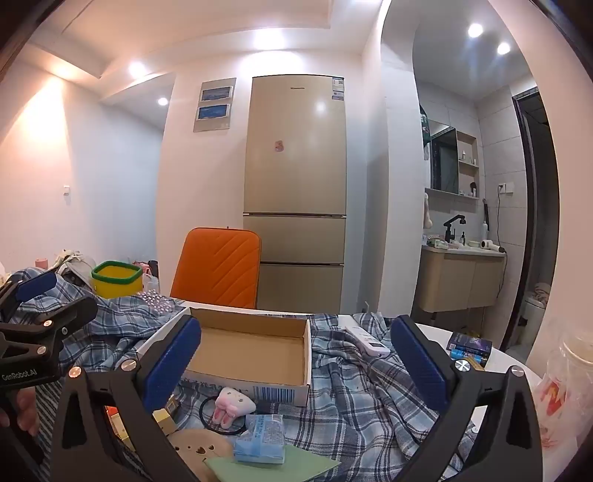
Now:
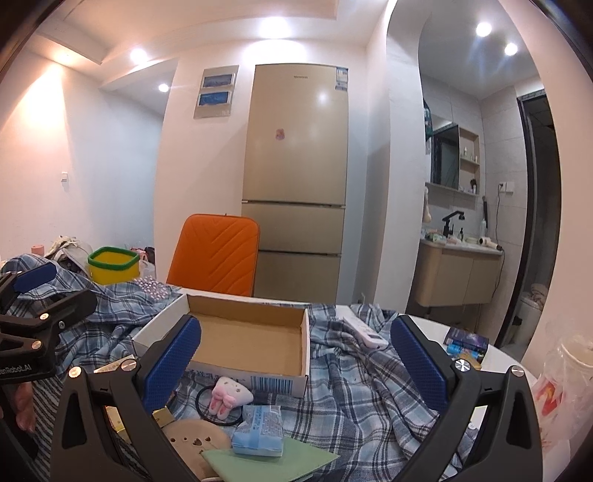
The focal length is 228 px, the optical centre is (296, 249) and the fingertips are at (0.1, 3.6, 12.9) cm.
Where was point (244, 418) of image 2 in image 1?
[247, 427]
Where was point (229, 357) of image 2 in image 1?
[232, 368]
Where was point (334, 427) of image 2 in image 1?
[336, 434]
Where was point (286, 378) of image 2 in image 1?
[288, 387]
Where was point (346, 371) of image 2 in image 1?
[348, 380]
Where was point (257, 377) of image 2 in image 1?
[259, 387]
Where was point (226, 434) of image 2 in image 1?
[229, 442]
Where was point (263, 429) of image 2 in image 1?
[265, 437]
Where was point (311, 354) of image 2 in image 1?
[313, 364]
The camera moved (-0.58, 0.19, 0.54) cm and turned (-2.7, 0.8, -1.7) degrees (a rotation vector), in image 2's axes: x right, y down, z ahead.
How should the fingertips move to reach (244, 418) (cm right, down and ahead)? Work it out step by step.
Match in image 1: (247, 427)
Lens distortion: too large to triangulate
Depth by eye: about 19.0 cm
Right of the camera: about -5.5 cm
Down from the camera: about 17.9 cm
From the fingertips = (right, down, depth) - fingertips = (-5.5, 17.9, 19.0) - (0.1, 3.6, 12.9) = (-5.6, 14.3, 6.1) cm
Between the fingers? no
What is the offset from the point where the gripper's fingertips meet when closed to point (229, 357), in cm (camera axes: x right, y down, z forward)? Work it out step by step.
Match in image 1: (232, 368)
Lens distortion: too large to triangulate
Depth by eye: about 30.1 cm
Right of the camera: about -10.0 cm
Down from the camera: about 15.9 cm
From the fingertips = (right, down, depth) - fingertips = (-10.0, 15.9, 30.1) - (0.1, 3.6, 12.9) = (-10.1, 12.3, 17.2) cm
Between the fingers? no
